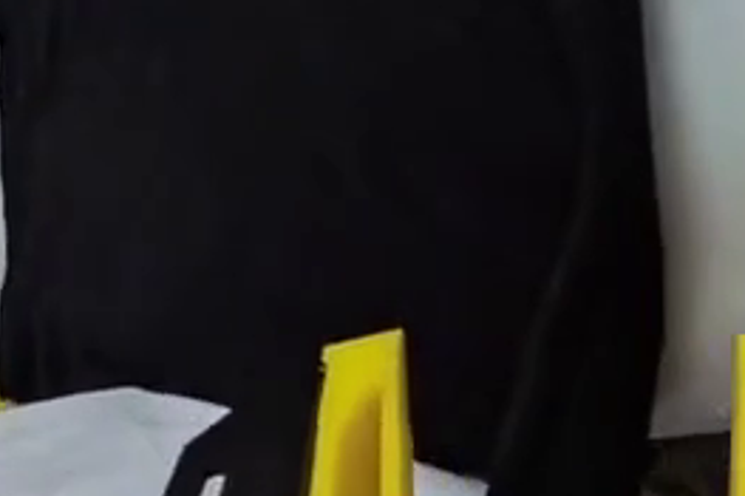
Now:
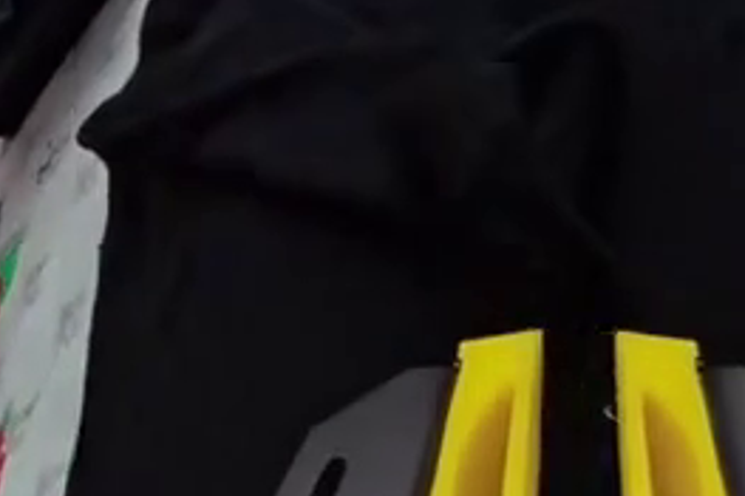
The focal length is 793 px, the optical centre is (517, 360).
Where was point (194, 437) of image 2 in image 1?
[86, 212]
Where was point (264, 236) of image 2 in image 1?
out of view
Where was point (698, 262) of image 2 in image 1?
out of view
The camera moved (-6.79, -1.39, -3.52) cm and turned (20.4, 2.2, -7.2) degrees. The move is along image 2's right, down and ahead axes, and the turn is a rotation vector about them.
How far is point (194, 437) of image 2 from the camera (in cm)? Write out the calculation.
Match in image 1: (86, 212)
Lens distortion: too large to triangulate
Estimated depth ~ 44.9 cm
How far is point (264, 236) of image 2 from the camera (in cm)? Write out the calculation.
Match in image 1: out of view, so can't triangulate
Estimated depth ~ 45.0 cm
